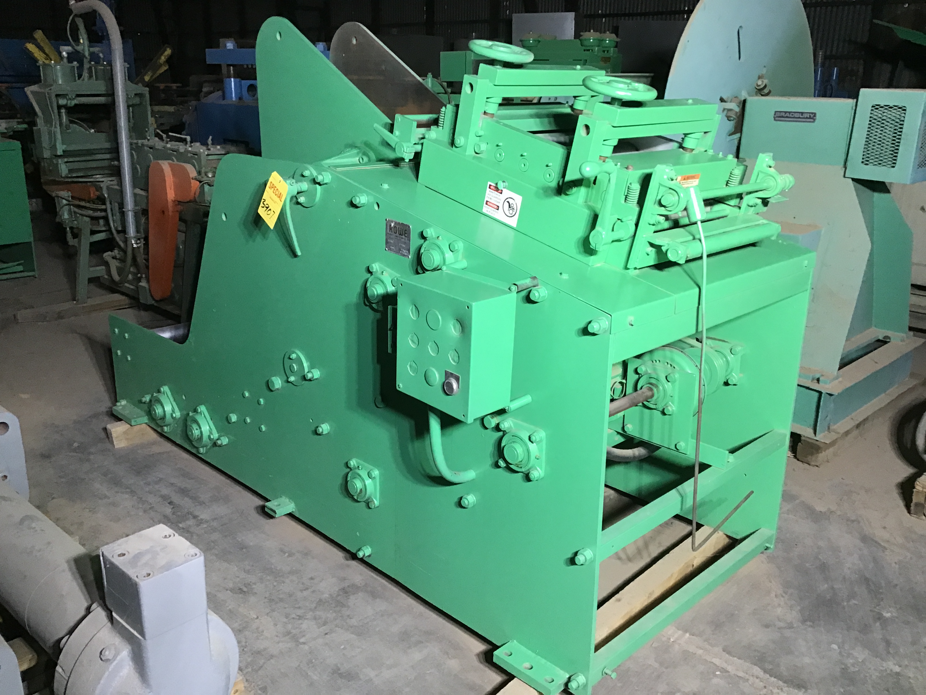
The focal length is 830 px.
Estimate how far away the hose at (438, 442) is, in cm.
180.8
